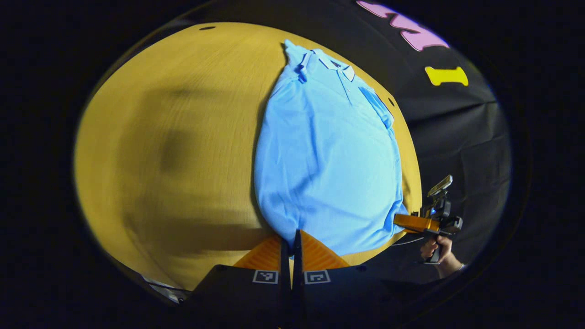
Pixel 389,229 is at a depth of 22.0cm.
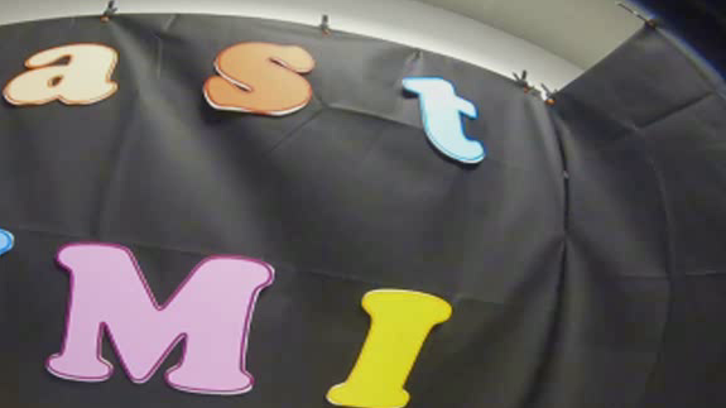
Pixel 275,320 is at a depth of 57.8cm.
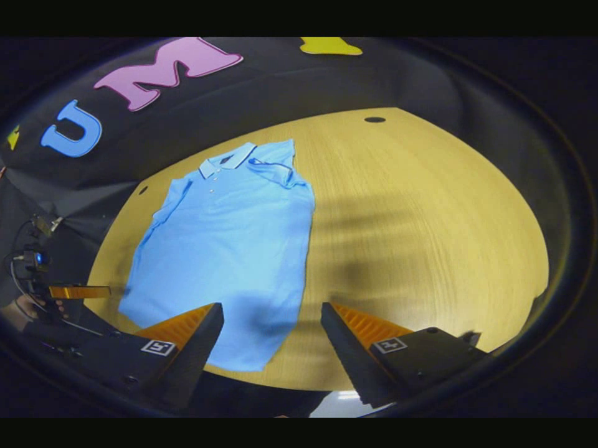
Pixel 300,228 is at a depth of 26.4cm.
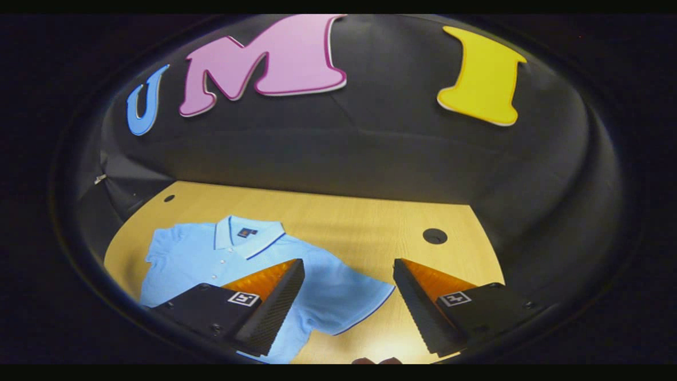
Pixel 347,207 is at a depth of 42.1cm.
